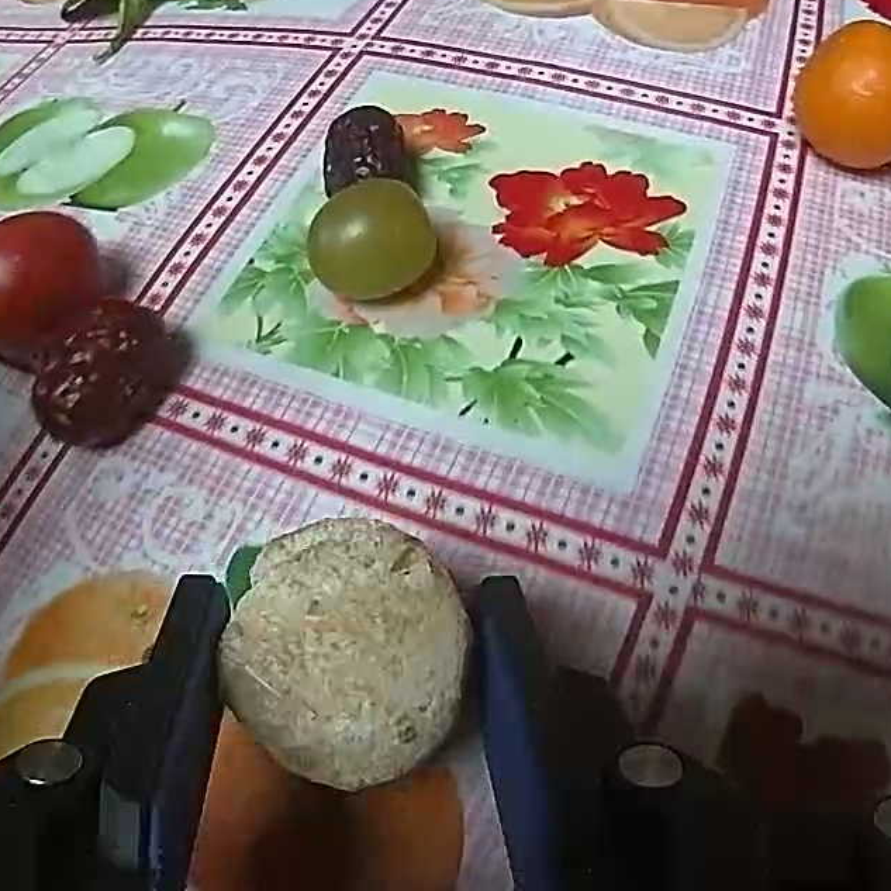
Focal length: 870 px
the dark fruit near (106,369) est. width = 31mm
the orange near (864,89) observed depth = 153mm
